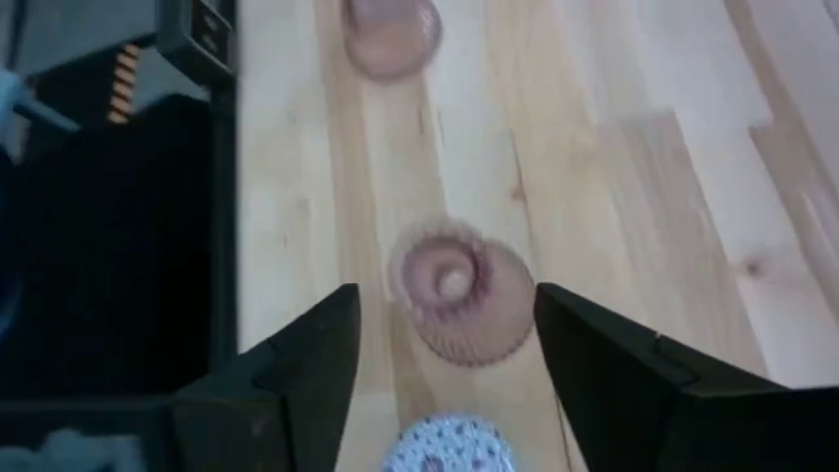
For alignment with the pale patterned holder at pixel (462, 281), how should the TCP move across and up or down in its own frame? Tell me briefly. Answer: It's 0.5in right and 2.0in down.
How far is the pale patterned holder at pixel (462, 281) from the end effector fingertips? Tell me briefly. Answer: It measures 4.9in.
